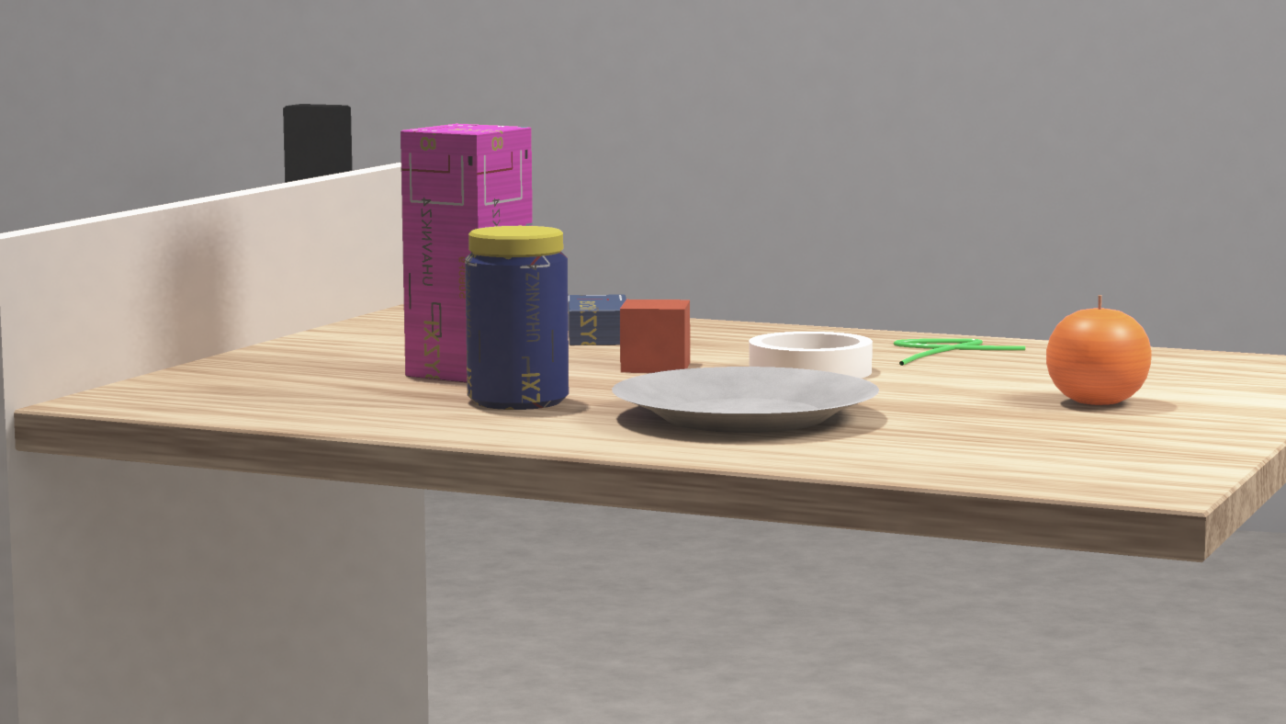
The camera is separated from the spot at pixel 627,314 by 2.09 meters.
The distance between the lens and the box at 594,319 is 2.23 meters.
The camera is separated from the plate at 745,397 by 1.97 meters.
